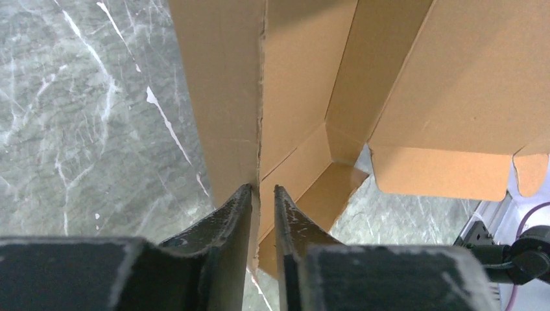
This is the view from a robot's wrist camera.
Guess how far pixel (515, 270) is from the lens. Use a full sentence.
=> From where the picture was taken, pixel (515, 270) is about 42.4 cm away.
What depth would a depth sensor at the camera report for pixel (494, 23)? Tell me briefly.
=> The camera depth at pixel (494, 23) is 22.7 cm.
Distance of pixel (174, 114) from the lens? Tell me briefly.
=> Pixel (174, 114) sits 32.0 cm from the camera.
